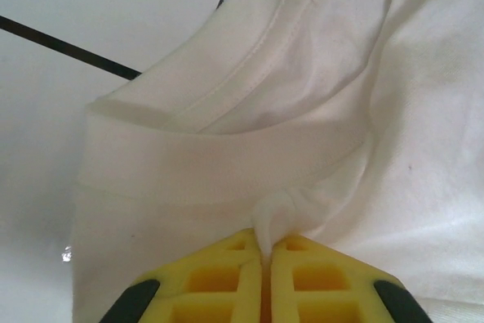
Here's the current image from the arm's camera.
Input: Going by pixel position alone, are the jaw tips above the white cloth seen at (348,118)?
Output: No.
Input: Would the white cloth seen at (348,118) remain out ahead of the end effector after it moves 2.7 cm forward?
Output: yes
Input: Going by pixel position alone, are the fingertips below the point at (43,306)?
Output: No.
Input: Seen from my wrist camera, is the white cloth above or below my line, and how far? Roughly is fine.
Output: Roughly 2 cm up.
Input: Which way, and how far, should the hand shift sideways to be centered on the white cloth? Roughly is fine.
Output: Should be 3 cm to the right.
